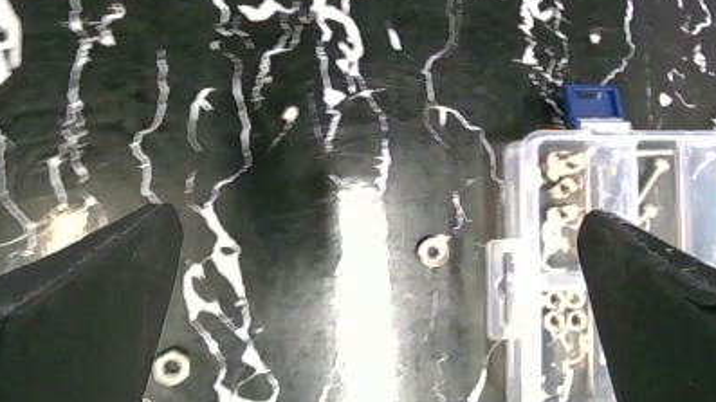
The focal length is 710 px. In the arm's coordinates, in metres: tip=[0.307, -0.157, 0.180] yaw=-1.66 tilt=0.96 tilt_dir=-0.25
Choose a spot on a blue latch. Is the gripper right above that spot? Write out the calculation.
Blue latch: pixel (585, 103)
Spot straight below the gripper: (295, 210)
Gap right in the picture: about 0.131 m
Gap up in the picture: about 0.051 m
Picture right, in the arm's axes = (cos(yaw), sin(yaw)) = (cos(-1.66), sin(-1.66)) = (-0.089, -0.996)
Picture up, in the arm's axes = (-sin(yaw), cos(yaw)) = (0.996, -0.089)
Move = gap right * picture right + gap up * picture up = 0.131 * (-0.089, -0.996) + 0.051 * (0.996, -0.089) = (0.039, -0.135) m
New position = tip + move = (0.307, -0.157) + (0.039, -0.135) = (0.346, -0.292) m
Distance to move = sqrt(0.039^2 + (-0.135)^2) = 0.141 m
Lined up (within 0.02 m)? 0.141 >= 0.02, so no
